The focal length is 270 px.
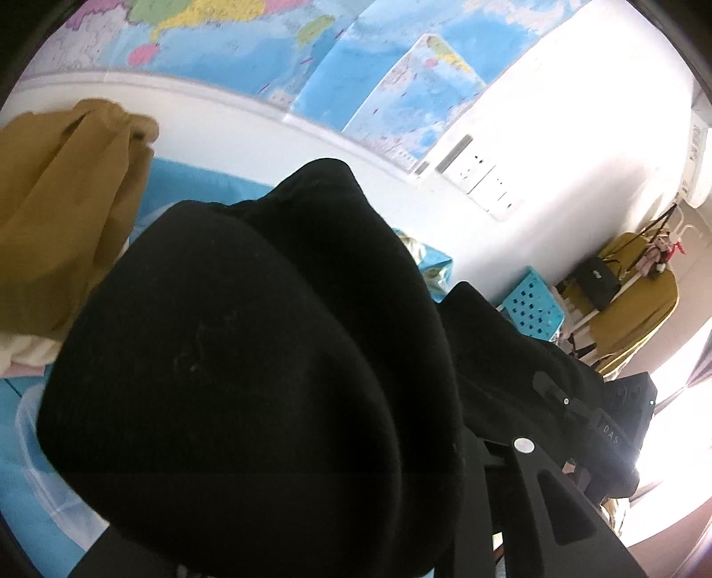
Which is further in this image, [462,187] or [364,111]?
[462,187]

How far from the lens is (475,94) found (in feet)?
1.111

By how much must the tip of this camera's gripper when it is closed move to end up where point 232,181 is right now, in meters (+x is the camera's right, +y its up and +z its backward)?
(-0.194, 0.223, -0.230)

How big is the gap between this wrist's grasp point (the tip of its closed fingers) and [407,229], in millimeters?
521

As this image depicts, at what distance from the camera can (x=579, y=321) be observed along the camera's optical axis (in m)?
1.008

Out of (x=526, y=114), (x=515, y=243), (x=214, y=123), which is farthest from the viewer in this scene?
(x=515, y=243)

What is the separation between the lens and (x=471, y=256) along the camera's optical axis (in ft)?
2.489

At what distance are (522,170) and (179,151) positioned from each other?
0.697 m

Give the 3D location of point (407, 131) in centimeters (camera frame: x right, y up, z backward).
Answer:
(8.1, 28.9, -39.2)

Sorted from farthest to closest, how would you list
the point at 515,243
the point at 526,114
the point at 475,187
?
1. the point at 515,243
2. the point at 475,187
3. the point at 526,114

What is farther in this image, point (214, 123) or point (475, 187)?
point (475, 187)

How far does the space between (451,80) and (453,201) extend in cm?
28.5

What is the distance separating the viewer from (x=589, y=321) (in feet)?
3.160

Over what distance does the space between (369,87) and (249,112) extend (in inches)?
6.88

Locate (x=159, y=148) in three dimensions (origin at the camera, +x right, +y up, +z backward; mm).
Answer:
(-293, 228, -275)

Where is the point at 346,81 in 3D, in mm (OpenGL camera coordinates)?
(-18, 313, -294)

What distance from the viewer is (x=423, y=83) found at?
1.034 ft

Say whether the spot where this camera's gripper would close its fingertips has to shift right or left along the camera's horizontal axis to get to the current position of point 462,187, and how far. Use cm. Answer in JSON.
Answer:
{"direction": "right", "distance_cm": 22.3}

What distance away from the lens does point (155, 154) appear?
0.279 metres

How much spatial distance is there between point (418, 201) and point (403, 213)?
4.2cm

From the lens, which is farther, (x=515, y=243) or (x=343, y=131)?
(x=515, y=243)

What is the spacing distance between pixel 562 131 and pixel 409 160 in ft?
1.383

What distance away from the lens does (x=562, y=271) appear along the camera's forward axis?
3.438 ft

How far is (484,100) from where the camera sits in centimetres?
35.1

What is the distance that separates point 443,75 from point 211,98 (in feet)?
1.128

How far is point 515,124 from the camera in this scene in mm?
402
